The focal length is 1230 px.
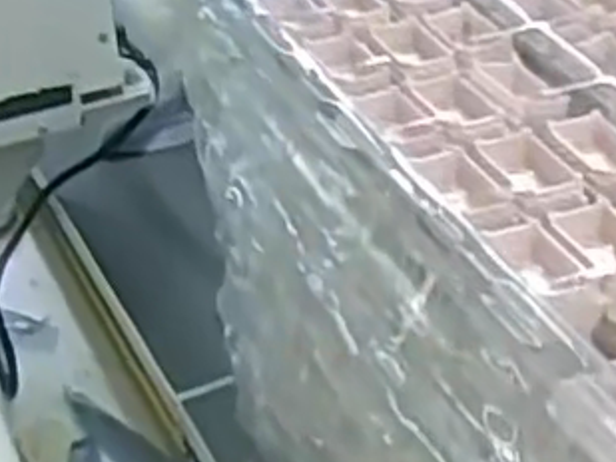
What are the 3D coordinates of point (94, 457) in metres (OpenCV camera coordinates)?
(-0.123, 0.130, 0.699)

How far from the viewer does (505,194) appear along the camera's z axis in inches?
13.99

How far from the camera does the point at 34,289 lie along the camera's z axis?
32.72 inches

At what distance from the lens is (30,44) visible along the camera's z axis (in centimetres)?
67.0

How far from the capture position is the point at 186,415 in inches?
24.10

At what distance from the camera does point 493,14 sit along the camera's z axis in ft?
1.48

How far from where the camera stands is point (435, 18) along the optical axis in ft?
1.48

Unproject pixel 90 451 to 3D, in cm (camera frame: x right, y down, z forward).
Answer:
(-12.6, 12.8, 70.3)

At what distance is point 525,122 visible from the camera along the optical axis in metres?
0.39

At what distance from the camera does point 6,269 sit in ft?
2.71

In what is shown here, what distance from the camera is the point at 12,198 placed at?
0.83m
